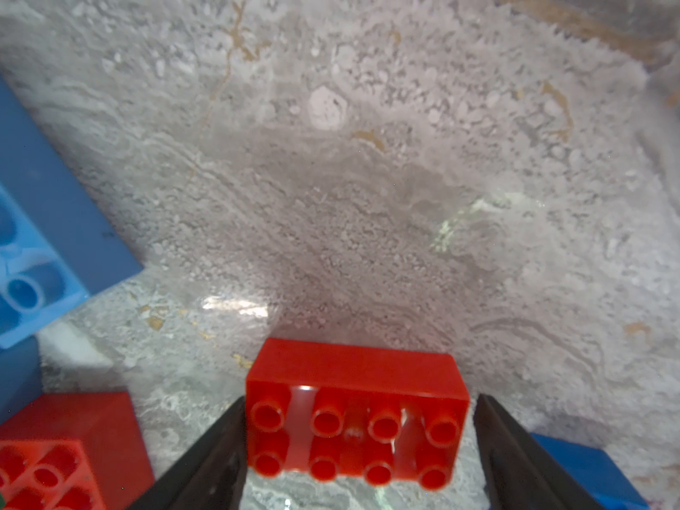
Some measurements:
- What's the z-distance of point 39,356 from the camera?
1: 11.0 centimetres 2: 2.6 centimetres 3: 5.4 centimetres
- 1
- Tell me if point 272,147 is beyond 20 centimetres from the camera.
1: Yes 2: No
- 2
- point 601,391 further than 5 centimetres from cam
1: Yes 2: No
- 1
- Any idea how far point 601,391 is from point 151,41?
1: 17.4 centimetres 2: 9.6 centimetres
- 1
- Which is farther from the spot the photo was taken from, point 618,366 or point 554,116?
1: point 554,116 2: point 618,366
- 2
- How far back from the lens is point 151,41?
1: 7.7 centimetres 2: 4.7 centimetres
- 1
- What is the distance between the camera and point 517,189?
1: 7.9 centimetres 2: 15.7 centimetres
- 1
